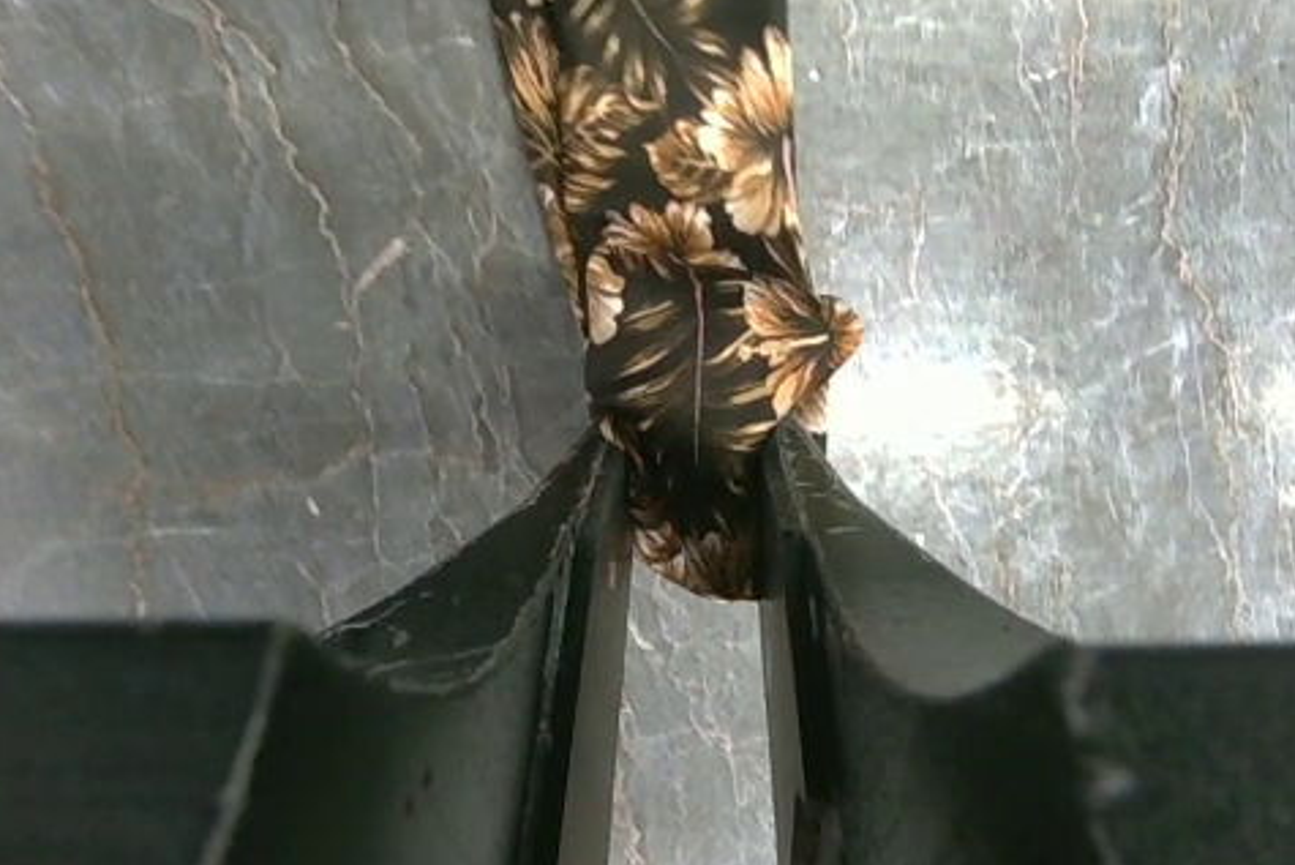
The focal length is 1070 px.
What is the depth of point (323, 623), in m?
0.17
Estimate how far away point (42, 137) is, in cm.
15.2
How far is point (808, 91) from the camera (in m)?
0.17
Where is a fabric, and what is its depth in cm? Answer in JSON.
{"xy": [650, 80], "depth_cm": 15.6}
